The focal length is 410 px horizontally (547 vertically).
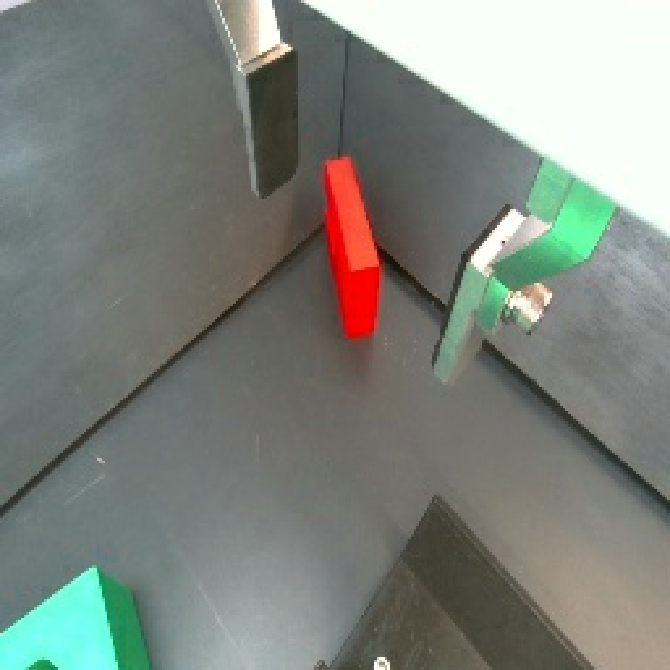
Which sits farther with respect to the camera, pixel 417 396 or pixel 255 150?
pixel 417 396

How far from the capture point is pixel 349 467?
29.8 centimetres

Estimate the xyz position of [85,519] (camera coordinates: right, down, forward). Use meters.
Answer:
(-0.168, 0.095, 0.282)

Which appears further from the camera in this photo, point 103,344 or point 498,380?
point 498,380

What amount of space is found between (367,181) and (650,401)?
10.18 inches

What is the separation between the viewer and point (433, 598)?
251 mm

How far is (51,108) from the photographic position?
0.283m

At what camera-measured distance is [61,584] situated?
0.262 m

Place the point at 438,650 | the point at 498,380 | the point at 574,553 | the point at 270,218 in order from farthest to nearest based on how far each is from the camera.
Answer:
the point at 270,218 → the point at 498,380 → the point at 574,553 → the point at 438,650

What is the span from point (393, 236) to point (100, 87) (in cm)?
25.0

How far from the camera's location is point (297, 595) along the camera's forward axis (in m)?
0.260

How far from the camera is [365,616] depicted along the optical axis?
248 millimetres

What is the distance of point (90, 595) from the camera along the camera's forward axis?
214 mm

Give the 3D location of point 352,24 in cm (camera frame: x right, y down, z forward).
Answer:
(0.5, -5.2, 9.0)

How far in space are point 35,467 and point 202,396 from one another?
119mm

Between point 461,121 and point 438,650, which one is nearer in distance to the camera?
point 438,650

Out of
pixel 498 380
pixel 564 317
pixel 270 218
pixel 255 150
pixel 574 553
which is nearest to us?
pixel 255 150

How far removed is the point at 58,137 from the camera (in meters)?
0.286

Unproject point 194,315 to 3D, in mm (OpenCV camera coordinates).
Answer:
(-110, -14, 340)

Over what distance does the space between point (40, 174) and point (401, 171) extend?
0.283 m

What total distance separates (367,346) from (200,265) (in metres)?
0.148

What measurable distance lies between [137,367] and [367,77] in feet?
0.936

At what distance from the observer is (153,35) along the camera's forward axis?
313 millimetres
